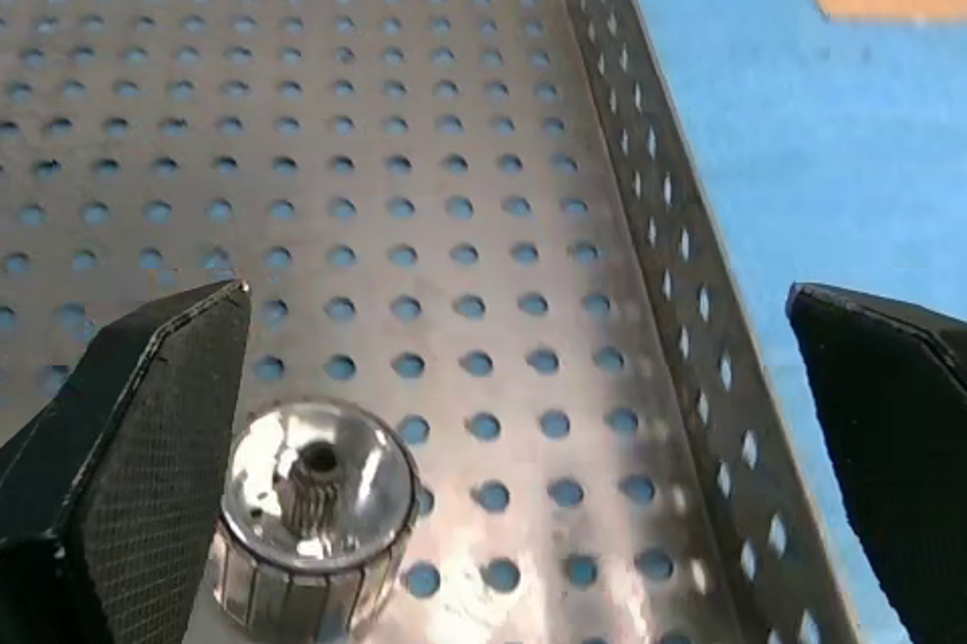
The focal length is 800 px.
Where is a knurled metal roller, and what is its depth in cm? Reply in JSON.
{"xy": [315, 517], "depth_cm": 12.3}
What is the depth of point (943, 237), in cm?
20.2
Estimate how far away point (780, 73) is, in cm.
23.7
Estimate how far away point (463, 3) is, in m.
0.26
